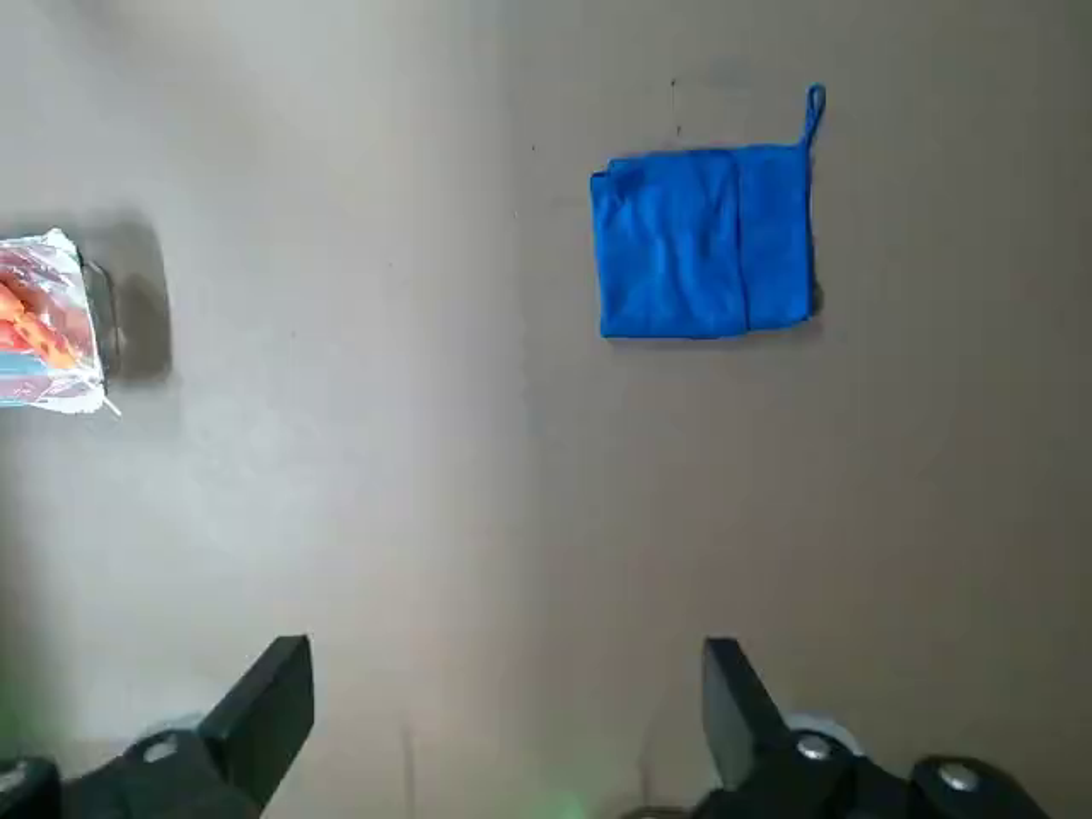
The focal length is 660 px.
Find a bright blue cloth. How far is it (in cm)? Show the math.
Pixel: (703, 231)
Edges: (595, 224), (807, 208)
Span in pixels = sqrt((807 - 595)^2 + (224 - 208)^2) = 213 px
Real span: about 16.9 cm
Depth = focal length * real span / span in pixels = 660 * 16.9 / 213 = 52.4 cm
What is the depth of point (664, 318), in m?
0.544
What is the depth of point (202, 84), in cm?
55.9
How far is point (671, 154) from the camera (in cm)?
52.7
